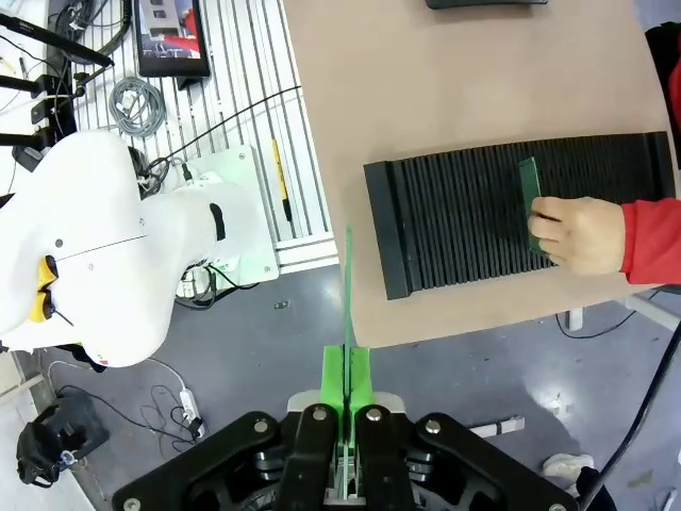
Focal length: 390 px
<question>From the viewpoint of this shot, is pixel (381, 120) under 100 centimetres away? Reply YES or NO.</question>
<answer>YES.</answer>
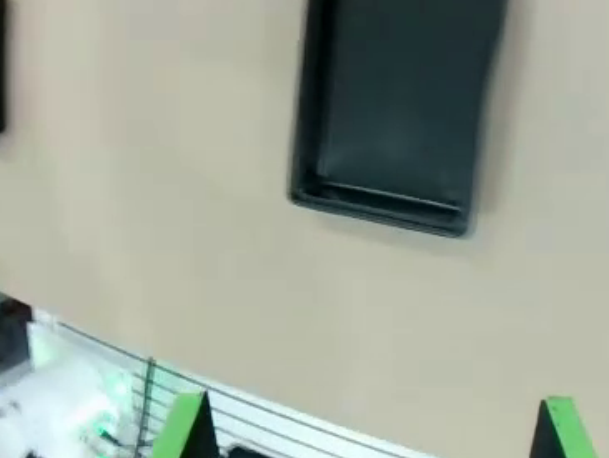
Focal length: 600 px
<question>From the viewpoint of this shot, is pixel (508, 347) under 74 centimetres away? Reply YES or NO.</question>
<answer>YES.</answer>
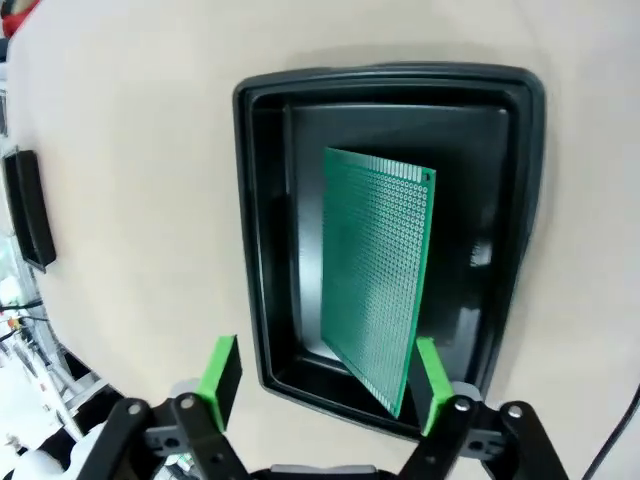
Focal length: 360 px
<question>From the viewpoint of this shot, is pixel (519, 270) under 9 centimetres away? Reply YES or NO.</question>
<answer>NO.</answer>
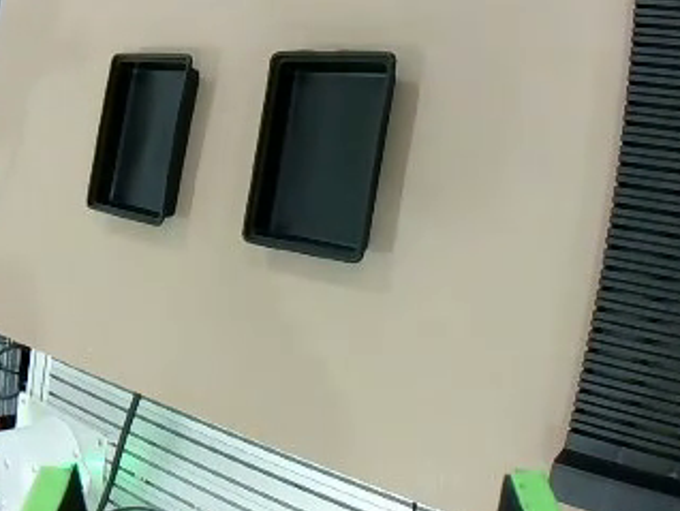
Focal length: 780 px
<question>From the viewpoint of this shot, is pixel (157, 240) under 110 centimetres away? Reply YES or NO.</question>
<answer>YES.</answer>
